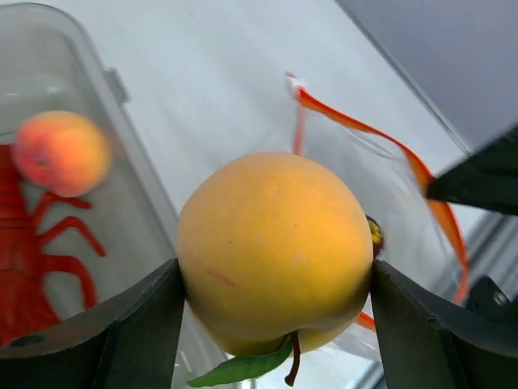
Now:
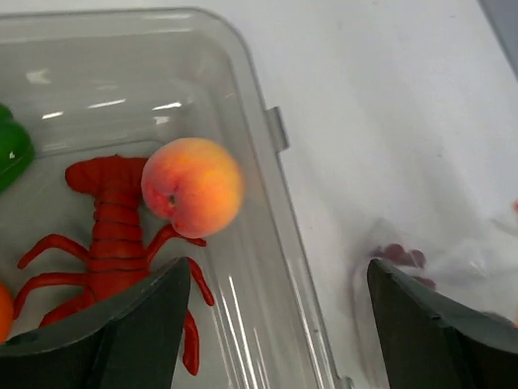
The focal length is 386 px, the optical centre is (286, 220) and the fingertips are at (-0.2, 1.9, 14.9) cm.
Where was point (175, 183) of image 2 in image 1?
[37, 145]
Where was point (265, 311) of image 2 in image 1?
[157, 256]
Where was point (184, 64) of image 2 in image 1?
[41, 56]
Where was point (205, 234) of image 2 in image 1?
[80, 191]
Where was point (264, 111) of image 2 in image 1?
[103, 73]
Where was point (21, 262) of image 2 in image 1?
out of view
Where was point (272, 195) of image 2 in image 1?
[125, 142]
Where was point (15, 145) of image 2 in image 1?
out of view
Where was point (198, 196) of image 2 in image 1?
[60, 153]
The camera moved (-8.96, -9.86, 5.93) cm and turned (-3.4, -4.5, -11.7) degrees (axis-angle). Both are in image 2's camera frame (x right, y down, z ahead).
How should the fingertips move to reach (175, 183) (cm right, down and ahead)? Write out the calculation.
Match in image 1: (37, 145)
Lens distortion: small
Corrected for the turn = (37, 145) rotated by (3.4, 4.5, 11.7) degrees = (96, 80)
Shift in y = 80 − 183 = -103 px
Pixels from centre = 80 − 220 = -140 px
Depth = (focal length × move down − pixels from centre × move ahead) / shift = (386 × (-9.86) − (-140) × 5.93) / (-103) = (-3805.96 − (-830.2)) / (-103) = -2975.76 / (-103) = 28.9 cm
Right of the camera = (x − centre x) × depth / focal length = (175 − 286) × 28.9 / 386 = -8.3 cm
Down from the camera = (y − centre y) × depth / focal length = (183 − 220) × 28.9 / 386 = -2.8 cm
Offset = (right, down, depth) − fingertips = (-8.3, -2.8, 28.9) − (-0.2, 1.9, 14.9) = (-8.1, -4.7, 14.0) cm
If I closed now, would that point be between the fingertips? no
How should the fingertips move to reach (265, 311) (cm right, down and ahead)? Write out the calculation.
Match in image 1: (157, 256)
Lens distortion: small
Corrected for the turn = (157, 256) rotated by (3.4, 4.5, 11.7) degrees = (188, 209)
Shift in y = 209 − 311 = -102 px
Pixels from centre = 209 − 220 = -11 px
Depth = (focal length × move down − pixels from centre × move ahead) / shift = (386 × (-9.86) − (-11) × 5.93) / (-102) = (-3805.96 − (-65.23)) / (-102) = -3740.73 / (-102) = 36.7 cm
Right of the camera = (x − centre x) × depth / focal length = (265 − 286) × 36.7 / 386 = -2.0 cm
Down from the camera = (y − centre y) × depth / focal length = (311 − 220) × 36.7 / 386 = 8.7 cm
Offset = (right, down, depth) − fingertips = (-2.0, 8.7, 36.7) − (-0.2, 1.9, 14.9) = (-1.8, 6.8, 21.8) cm
If I closed now, would that point be between the fingertips? no
